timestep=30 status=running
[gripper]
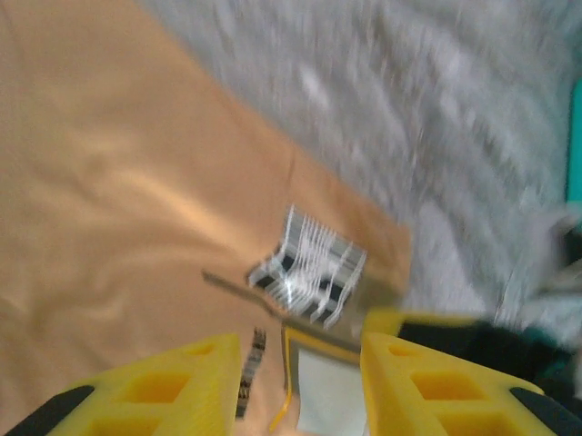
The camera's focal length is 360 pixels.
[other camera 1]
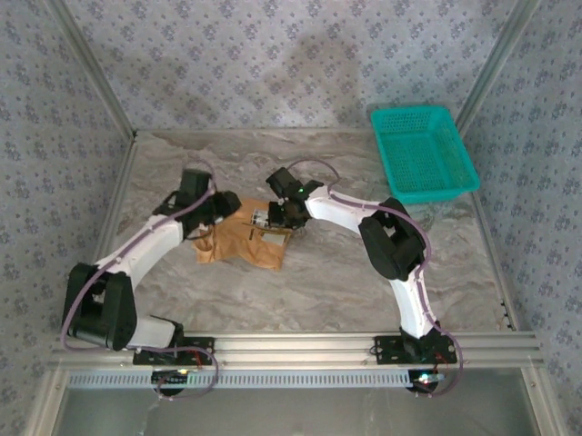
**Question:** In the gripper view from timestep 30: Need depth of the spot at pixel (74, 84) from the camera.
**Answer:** 16.3 cm

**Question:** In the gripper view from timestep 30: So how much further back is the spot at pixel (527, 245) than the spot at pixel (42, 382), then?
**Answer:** 25.4 cm

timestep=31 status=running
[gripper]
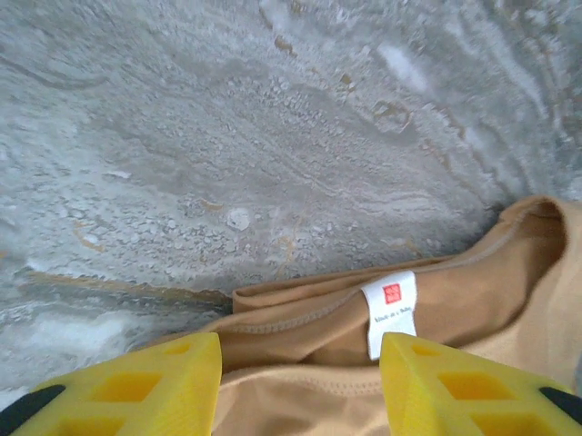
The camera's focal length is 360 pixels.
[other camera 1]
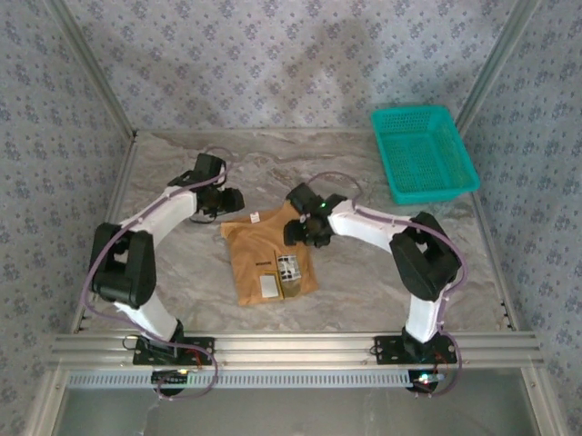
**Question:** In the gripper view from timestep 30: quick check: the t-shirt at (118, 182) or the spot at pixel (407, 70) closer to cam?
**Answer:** the t-shirt at (118, 182)

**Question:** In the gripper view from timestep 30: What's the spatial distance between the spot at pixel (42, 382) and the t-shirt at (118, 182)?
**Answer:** 9.5 cm

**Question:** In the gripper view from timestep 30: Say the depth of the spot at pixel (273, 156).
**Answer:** 22.1 cm

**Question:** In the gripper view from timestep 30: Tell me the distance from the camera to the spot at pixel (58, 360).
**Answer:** 15.8 cm

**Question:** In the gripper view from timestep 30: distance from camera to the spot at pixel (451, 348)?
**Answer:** 16.1 cm

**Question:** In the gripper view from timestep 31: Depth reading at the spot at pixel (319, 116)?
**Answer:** 17.1 cm

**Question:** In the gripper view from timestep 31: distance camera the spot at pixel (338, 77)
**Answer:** 17.3 cm

